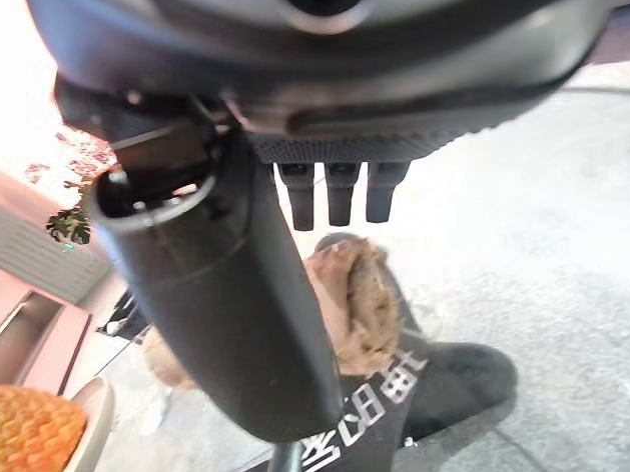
### Point <586, 439> further away than point <443, 446>? (Y/N)
N

### Point <75, 123> further away than point <337, 416>? (Y/N)
N

### Point <259, 227> further away than point <134, 14>? (Y/N)
Y

